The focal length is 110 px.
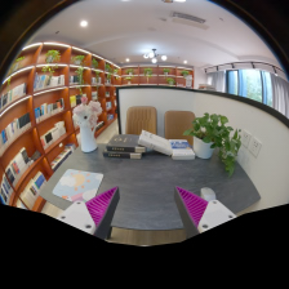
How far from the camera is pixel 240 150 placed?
21.63 inches

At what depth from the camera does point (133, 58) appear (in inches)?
125.28

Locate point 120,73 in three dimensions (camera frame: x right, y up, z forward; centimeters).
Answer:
(-102.6, 297.3, 405.5)

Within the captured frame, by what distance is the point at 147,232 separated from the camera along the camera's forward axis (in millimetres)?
819

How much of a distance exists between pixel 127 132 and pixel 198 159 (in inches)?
42.66

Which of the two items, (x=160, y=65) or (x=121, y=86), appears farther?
(x=160, y=65)

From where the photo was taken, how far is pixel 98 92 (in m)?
2.886

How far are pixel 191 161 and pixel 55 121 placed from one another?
2.116m

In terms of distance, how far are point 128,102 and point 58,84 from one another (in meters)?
1.255

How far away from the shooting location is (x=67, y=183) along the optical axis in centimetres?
44.1

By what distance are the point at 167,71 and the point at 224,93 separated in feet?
13.528

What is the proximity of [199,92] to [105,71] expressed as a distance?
2.798 m

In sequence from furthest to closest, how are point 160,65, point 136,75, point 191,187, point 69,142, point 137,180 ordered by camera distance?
point 136,75 > point 160,65 > point 69,142 > point 137,180 > point 191,187

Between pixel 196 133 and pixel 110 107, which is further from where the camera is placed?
pixel 110 107

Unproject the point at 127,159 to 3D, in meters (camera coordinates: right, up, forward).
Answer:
(-0.103, -0.088, 0.649)

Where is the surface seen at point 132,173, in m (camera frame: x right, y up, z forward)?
(-0.062, -0.144, 0.541)

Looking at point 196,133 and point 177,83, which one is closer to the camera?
point 196,133

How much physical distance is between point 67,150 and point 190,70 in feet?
16.480

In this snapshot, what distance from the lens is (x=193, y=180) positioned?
48.6cm

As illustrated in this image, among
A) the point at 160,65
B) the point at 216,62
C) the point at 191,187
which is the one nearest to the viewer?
the point at 191,187

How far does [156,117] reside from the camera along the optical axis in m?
1.488

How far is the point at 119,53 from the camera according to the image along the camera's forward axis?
8.137 ft

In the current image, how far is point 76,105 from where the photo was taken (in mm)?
1915
